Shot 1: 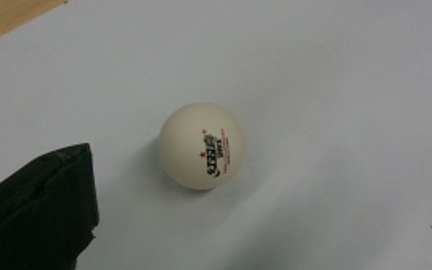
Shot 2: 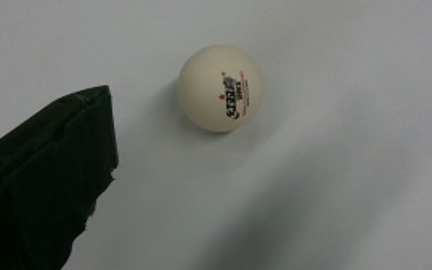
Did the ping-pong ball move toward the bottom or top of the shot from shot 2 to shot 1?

bottom

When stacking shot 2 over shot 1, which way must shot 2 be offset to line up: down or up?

down

